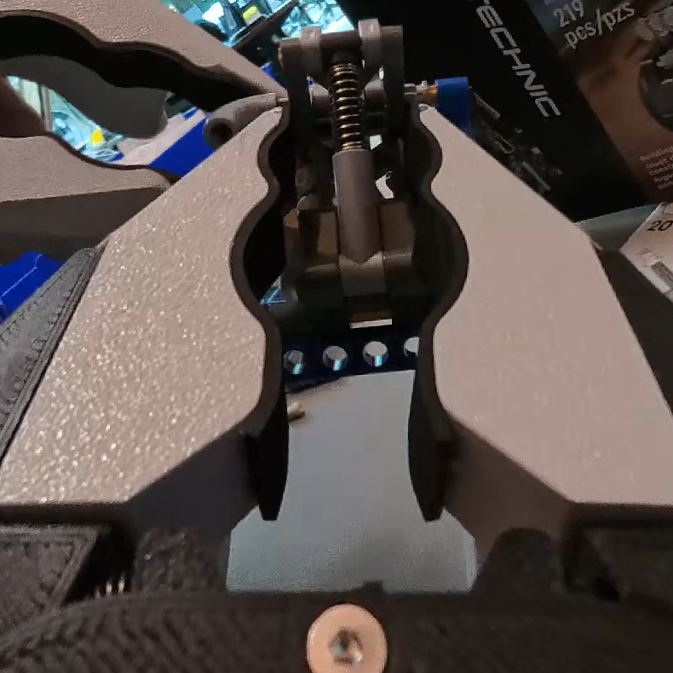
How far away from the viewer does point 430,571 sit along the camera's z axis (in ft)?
0.71

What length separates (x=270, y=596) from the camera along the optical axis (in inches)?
2.33

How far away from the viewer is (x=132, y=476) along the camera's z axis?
0.232 ft

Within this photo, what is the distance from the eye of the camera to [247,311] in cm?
8.5

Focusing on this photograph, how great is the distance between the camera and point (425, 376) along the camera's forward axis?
0.256ft

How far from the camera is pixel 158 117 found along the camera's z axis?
191 millimetres
